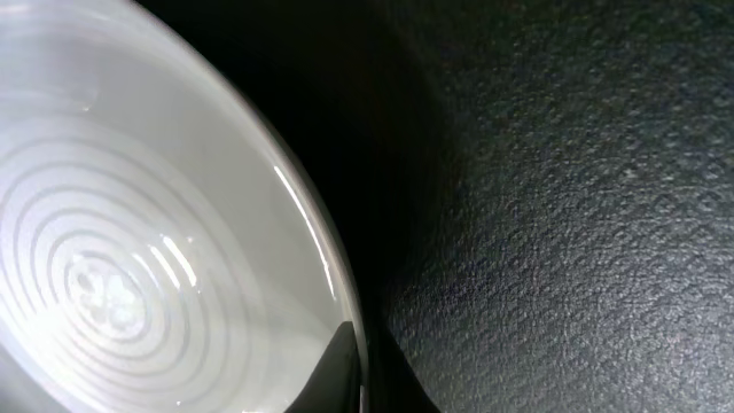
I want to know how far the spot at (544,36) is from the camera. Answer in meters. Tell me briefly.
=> Measured from the camera, the spot at (544,36) is 0.072 m away.
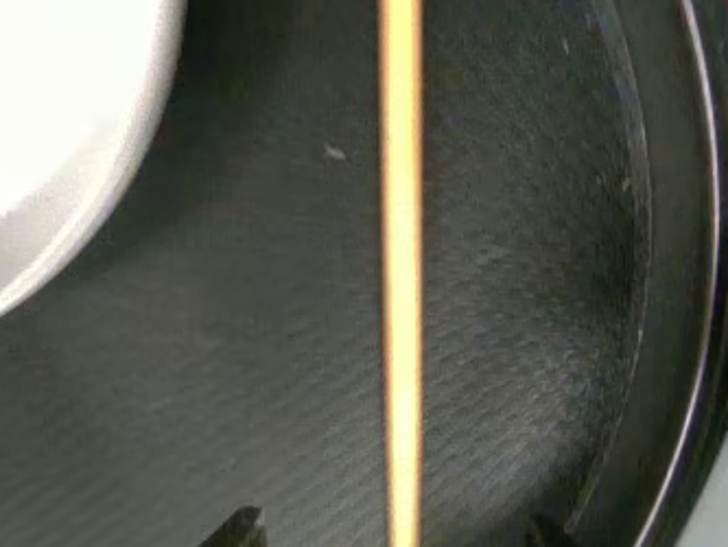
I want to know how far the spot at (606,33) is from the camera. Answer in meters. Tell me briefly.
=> Measured from the camera, the spot at (606,33) is 0.187 m away.
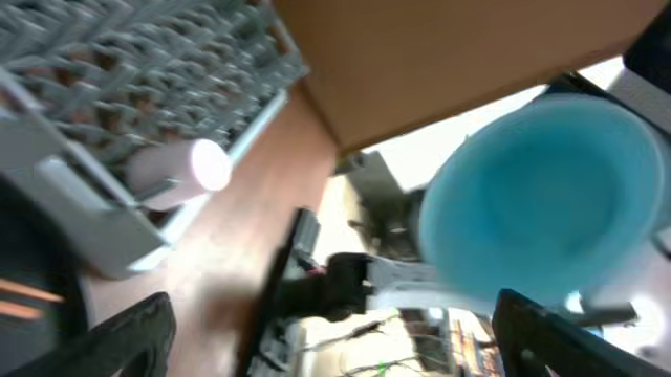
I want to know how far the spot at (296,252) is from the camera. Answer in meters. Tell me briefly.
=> Measured from the camera, the spot at (296,252) is 0.592 m away.
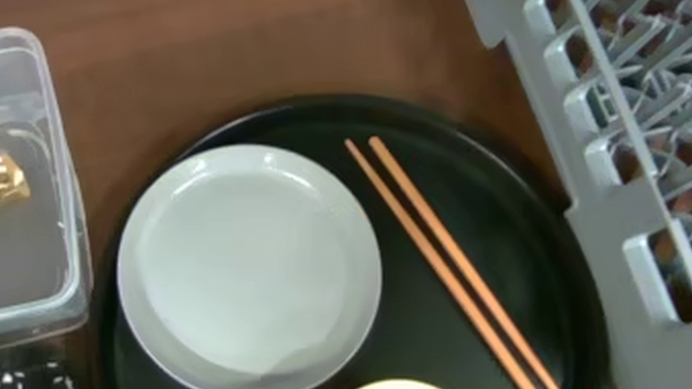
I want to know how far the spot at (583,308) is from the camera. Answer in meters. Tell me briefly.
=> Measured from the camera, the spot at (583,308) is 0.508 m away.
